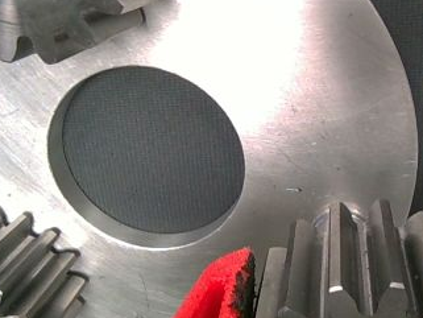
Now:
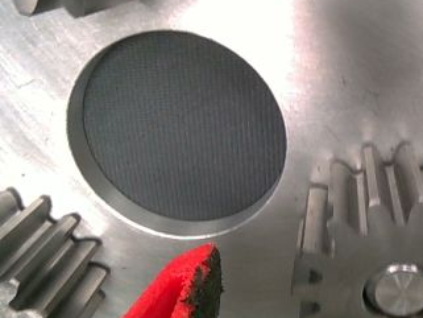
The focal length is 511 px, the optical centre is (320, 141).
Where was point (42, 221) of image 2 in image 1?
[25, 235]
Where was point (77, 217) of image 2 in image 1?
[57, 231]
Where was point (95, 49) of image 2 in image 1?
[71, 83]
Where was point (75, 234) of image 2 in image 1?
[56, 246]
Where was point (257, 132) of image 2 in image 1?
[220, 154]
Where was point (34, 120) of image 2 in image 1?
[18, 145]
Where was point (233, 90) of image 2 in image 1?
[197, 116]
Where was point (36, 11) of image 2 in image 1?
[15, 58]
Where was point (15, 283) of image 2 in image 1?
out of view
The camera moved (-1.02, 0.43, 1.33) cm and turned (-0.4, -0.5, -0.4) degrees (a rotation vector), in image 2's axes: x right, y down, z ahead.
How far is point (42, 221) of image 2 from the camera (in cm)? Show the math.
Match in image 1: (25, 235)
Lens distortion: too large to triangulate
Depth by eye ≈ 11.7 cm
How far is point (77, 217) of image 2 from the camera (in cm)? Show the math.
Match in image 1: (57, 231)
Lens distortion: small
Without the rotation = (57, 231) rotated by (0.4, 0.5, 0.4) degrees = (62, 225)
Parallax in x = 62 - 77 = -15 px
Pixels from centre = 62 - 320 = -258 px
Depth = (focal length * move right - pixels from centre * move ahead) / parallax = (511 * (-1.02) - (-258) * 1.33) / (-15) = (-521.22 - (-343.14)) / (-15) = -178.08 / (-15) = 11.9 cm
